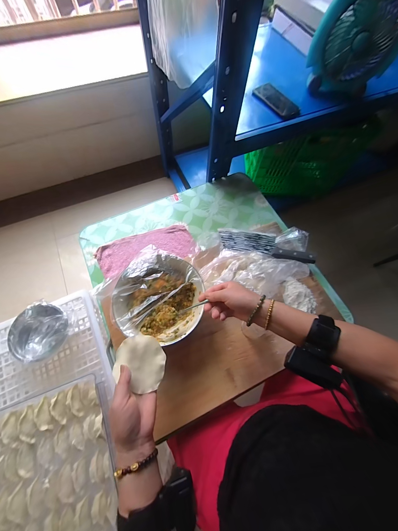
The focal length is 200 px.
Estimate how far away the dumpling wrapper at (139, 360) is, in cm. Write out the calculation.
Opposite edges: (139, 334), (139, 394)
Actual size ≈ 11.1 cm
Size in the image = 394 − 334 = 60 px
Depth = focal length × actual size ÷ size in the image = 200 × 11.1 ÷ 60 = 37.0 cm
